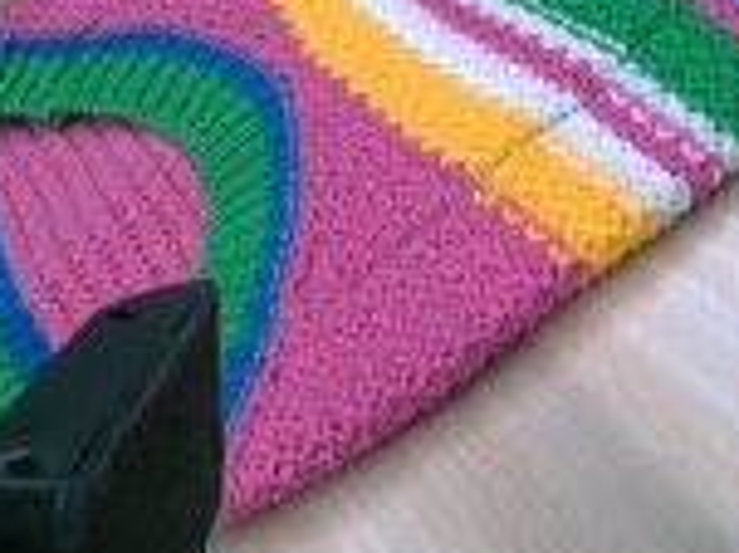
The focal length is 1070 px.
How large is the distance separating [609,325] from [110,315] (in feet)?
0.302

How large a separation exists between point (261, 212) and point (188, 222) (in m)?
0.020

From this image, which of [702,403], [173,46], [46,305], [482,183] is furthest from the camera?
[173,46]

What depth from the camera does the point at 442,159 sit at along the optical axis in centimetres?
18.1

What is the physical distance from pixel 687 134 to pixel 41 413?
12.0 cm

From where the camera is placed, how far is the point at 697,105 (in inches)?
6.56

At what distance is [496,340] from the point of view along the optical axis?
160mm

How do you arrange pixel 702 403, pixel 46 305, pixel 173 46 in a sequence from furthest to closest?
pixel 173 46 → pixel 46 305 → pixel 702 403

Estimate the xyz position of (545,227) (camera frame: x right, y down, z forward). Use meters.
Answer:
(0.028, -0.008, 0.165)

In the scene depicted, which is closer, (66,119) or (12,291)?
(12,291)

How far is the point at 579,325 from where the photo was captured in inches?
6.47

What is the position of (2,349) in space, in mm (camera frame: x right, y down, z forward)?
(-69, 14, 207)

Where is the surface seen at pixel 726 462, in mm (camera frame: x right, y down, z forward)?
(49, 26, 144)

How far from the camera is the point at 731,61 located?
6.57 inches

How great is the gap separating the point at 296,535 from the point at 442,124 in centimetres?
7.3

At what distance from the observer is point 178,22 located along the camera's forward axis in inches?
9.13

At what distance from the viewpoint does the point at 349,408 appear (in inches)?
6.31

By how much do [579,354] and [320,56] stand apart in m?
0.085

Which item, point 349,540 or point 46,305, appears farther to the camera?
point 46,305

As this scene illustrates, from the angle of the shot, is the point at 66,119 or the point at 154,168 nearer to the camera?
the point at 154,168

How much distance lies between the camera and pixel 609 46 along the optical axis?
18.0cm

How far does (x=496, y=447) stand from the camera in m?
0.159

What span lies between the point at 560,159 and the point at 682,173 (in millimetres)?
20
